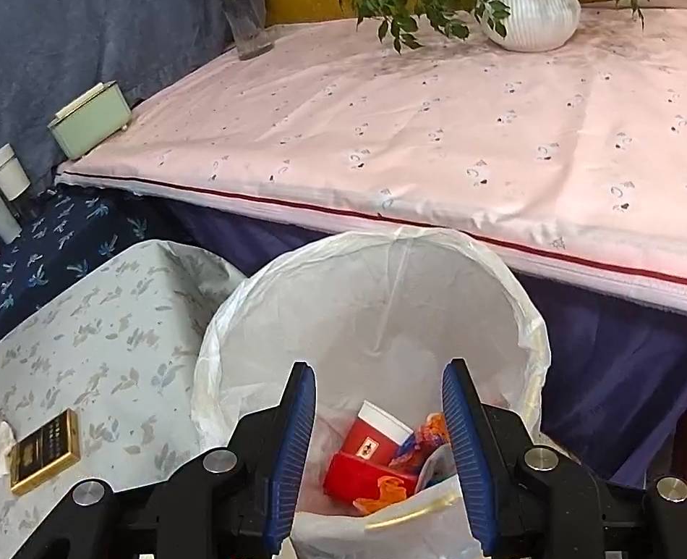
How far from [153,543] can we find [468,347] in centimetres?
37.5

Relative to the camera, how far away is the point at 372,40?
807 mm

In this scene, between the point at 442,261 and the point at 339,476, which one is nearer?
the point at 442,261

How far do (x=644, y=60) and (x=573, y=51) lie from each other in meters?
0.110

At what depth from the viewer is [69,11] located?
82.2 centimetres

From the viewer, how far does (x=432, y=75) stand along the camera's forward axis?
575 millimetres

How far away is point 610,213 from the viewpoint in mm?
281

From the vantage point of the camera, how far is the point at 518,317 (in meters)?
0.277

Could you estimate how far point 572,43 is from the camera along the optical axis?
21.57 inches

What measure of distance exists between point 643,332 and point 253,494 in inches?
22.92

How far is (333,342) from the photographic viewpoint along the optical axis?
446 mm

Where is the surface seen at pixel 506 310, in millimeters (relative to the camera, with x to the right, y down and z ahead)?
(118, 23, 312)

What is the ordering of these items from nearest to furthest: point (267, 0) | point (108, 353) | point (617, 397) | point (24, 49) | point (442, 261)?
point (442, 261) → point (108, 353) → point (617, 397) → point (24, 49) → point (267, 0)

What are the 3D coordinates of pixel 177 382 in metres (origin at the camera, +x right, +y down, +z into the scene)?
(-0.137, 0.085, 0.345)

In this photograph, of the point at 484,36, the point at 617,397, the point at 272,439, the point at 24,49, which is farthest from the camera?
the point at 24,49

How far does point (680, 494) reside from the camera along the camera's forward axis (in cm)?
5.8

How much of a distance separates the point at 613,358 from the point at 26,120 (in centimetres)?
133.0

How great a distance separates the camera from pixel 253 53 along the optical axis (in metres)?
1.060

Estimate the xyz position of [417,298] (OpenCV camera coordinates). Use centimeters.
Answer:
(6.8, 1.8, 40.8)

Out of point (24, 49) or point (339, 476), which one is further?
point (24, 49)

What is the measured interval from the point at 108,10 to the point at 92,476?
44.06 inches

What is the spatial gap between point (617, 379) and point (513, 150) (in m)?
0.416

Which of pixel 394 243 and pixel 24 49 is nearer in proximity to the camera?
pixel 394 243
